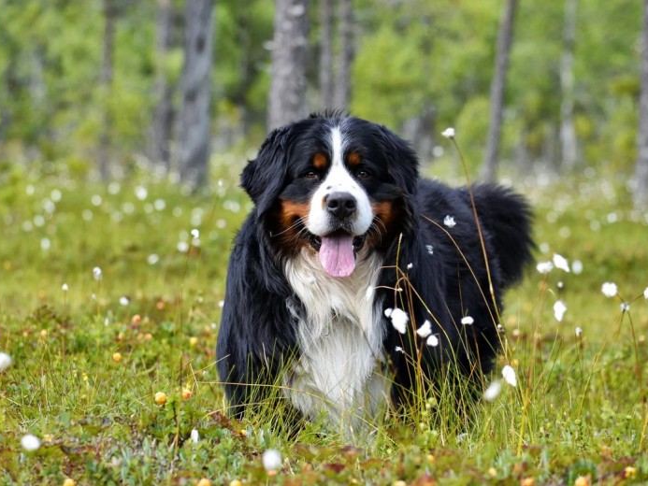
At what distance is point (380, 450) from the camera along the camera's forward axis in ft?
10.5

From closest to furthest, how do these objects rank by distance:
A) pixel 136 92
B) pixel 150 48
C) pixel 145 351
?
pixel 145 351 < pixel 136 92 < pixel 150 48

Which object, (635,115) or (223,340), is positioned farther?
(635,115)

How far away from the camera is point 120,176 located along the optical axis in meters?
16.7

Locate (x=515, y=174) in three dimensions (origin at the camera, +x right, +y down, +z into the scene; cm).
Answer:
(689, -247, 2784)

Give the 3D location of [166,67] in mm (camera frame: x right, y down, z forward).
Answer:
(-3830, -4274, 18680)

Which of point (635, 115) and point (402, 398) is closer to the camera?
point (402, 398)

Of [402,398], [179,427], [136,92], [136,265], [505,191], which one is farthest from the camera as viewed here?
[136,92]

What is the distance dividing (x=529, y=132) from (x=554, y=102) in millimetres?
5993

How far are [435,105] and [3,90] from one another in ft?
63.8

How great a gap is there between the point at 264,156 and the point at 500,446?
5.74 feet

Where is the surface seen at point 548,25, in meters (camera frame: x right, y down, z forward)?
(9.89, -9.58, 34.18)

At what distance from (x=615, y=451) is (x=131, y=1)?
2203 cm

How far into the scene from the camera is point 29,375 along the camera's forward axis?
3.49m

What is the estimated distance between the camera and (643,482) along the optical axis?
104 inches

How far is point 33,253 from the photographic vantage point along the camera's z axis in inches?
325

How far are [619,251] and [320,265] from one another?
750cm

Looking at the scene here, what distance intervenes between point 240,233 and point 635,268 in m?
7.35

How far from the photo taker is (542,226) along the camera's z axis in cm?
1219

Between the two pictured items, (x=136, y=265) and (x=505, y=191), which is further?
(x=136, y=265)

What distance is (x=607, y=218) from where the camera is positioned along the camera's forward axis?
12.1 m

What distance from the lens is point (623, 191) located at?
16.2m

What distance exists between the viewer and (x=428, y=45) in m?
31.1
